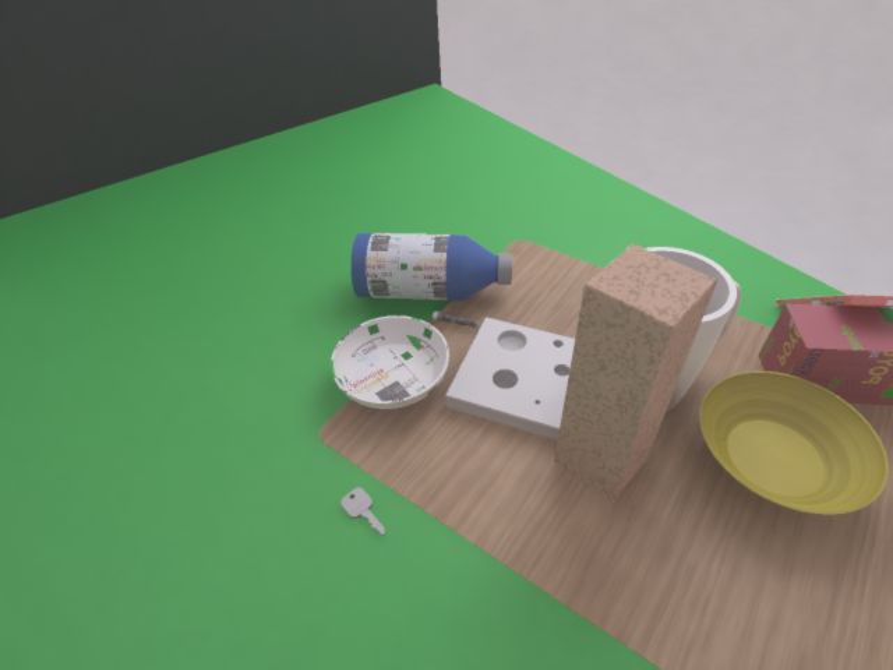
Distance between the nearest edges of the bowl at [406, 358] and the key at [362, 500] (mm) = 63
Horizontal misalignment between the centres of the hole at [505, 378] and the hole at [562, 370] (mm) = 49
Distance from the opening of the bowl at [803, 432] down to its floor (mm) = 27
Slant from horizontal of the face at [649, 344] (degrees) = 90
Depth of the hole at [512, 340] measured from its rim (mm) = 8
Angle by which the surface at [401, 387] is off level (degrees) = 0
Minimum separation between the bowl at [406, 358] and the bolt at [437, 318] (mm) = 29
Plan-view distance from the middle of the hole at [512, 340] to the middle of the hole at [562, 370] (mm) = 53
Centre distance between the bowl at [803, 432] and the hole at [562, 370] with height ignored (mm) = 165
